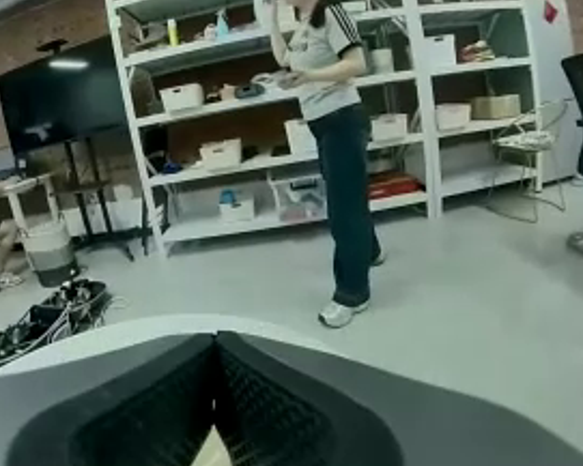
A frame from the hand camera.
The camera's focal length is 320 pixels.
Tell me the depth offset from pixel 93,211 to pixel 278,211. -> -0.36m.
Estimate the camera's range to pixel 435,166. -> 2.11m.
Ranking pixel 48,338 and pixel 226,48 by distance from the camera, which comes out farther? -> Pixel 226,48.
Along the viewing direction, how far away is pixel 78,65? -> 1.77m.
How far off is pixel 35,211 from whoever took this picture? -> 2.45m.
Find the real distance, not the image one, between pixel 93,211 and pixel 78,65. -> 1.25m.
